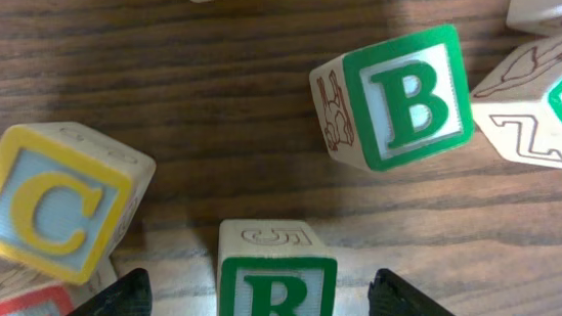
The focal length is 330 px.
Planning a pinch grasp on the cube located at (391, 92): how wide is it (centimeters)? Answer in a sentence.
The width across the cube located at (391, 92) works out to 4 cm.
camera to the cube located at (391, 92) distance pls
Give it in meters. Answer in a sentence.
Looking through the camera, the cube located at (391, 92) is about 0.08 m away.
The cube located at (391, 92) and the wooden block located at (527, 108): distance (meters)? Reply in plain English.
Straight-line distance, the cube located at (391, 92) to the wooden block located at (527, 108): 0.04 m.
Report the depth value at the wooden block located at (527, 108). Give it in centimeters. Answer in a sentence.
Relative to the camera, the wooden block located at (527, 108) sits at a depth of 9 cm.
